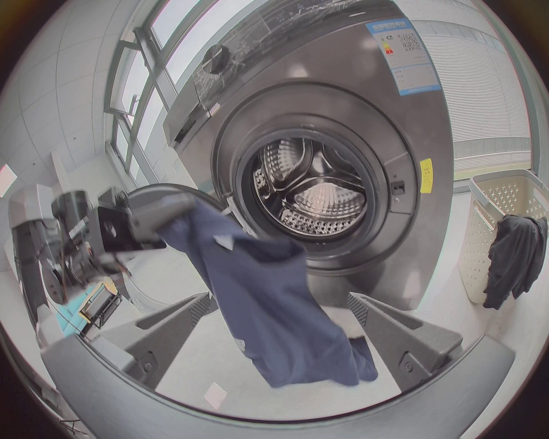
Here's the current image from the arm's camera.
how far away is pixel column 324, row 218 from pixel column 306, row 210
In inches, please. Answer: 3.4in
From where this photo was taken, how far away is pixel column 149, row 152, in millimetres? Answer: 1776mm
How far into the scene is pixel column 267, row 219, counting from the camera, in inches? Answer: 17.6in
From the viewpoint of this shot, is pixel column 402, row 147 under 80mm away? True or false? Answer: false
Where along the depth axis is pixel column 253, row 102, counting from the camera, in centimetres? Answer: 21.2cm
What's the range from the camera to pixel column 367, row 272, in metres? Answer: 0.319m
